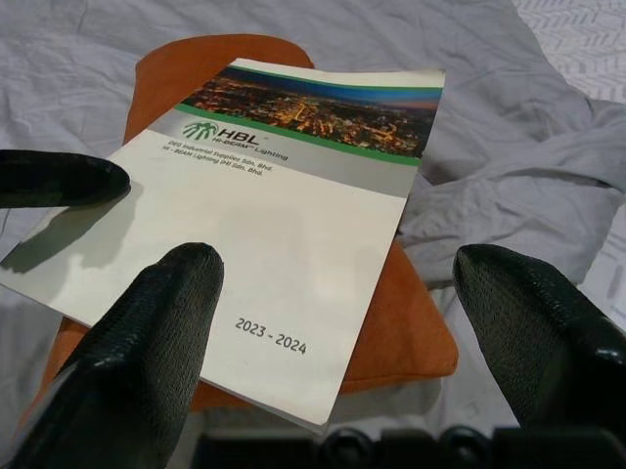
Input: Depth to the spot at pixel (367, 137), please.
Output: Roughly 17.8 cm from the viewpoint.
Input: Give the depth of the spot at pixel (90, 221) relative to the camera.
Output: Roughly 14.7 cm.
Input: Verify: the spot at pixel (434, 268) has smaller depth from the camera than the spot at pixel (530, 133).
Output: Yes
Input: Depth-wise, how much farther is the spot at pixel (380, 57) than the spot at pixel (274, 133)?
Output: The spot at pixel (380, 57) sits 15.2 cm further back.
